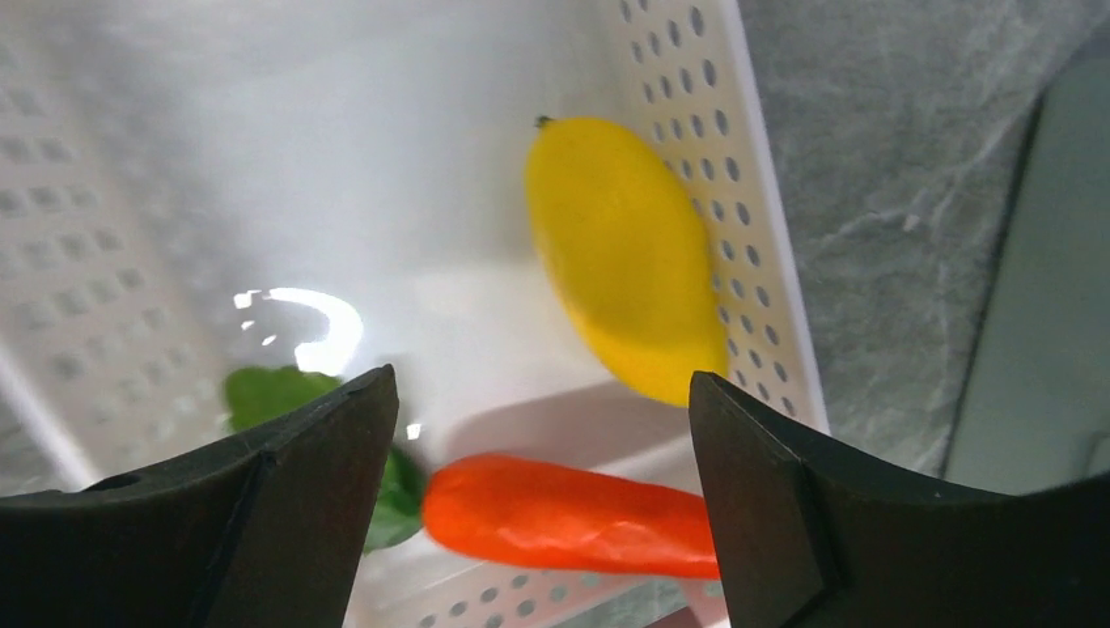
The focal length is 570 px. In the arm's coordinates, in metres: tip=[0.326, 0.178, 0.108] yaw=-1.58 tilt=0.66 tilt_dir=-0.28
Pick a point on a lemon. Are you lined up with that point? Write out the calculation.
Lemon: pixel (618, 229)
Spot straight below the gripper: (507, 301)
Gap right in the picture ≈ 0.034 m
Gap up in the picture ≈ 0.034 m
Picture right, in the arm's axes = (cos(yaw), sin(yaw)) = (cos(-1.58), sin(-1.58)) = (-0.009, -1.000)
Picture up, in the arm's axes = (-sin(yaw), cos(yaw)) = (1.000, -0.009)
Move = gap right · picture right + gap up · picture up = 0.034 · (-0.009, -1.000) + 0.034 · (1.000, -0.009) = (0.034, -0.034) m
Goal = tip + move = (0.326, 0.178) + (0.034, -0.034) = (0.360, 0.144) m
Length of the move = √(0.034² + (-0.034)²) = 0.048 m
Lined up (within 0.02 m)? 0.048 ≥ 0.02, so no
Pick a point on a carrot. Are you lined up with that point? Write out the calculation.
Carrot: pixel (521, 513)
Spot straight below the gripper: (507, 301)
Gap right in the picture ≈ -0.001 m
Gap up in the picture ≈ -0.071 m
Picture right, in the arm's axes = (cos(yaw), sin(yaw)) = (cos(-1.58), sin(-1.58)) = (-0.009, -1.000)
Picture up, in the arm's axes = (-sin(yaw), cos(yaw)) = (1.000, -0.009)
Move = gap right · picture right + gap up · picture up = -0.001 · (-0.009, -1.000) + (-0.071) · (1.000, -0.009) = (-0.071, 0.002) m
Goal = tip + move = (0.326, 0.178) + (-0.071, 0.002) = (0.255, 0.180) m
Length of the move = √((-0.071)² + 0.002²) = 0.071 m
Lined up (within 0.02 m)? 0.071 ≥ 0.02, so no
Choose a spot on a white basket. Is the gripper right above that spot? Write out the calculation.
White basket: pixel (263, 149)
Spot straight below the gripper: (507, 301)
Gap right in the picture ≈ -0.090 m
Gap up in the picture ≈ 0.063 m
Picture right, in the arm's axes = (cos(yaw), sin(yaw)) = (cos(-1.58), sin(-1.58)) = (-0.009, -1.000)
Picture up, in the arm's axes = (-sin(yaw), cos(yaw)) = (1.000, -0.009)
Move = gap right · picture right + gap up · picture up = -0.090 · (-0.009, -1.000) + 0.063 · (1.000, -0.009) = (0.064, 0.089) m
Goal = tip + move = (0.326, 0.178) + (0.064, 0.089) = (0.390, 0.267) m
Length of the move = √(0.064² + 0.089²) = 0.110 m
Lined up (within 0.02 m)? 0.110 ≥ 0.02, so no
